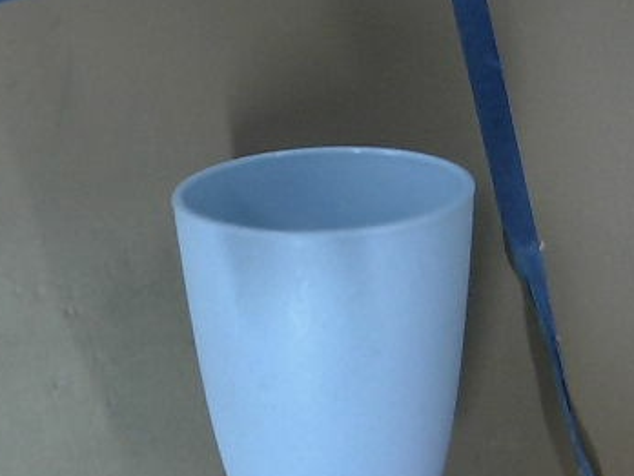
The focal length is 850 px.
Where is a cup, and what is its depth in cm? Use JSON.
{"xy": [327, 256], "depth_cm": 19.7}
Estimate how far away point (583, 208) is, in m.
0.268
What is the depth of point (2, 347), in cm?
27.7
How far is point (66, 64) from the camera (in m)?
0.257
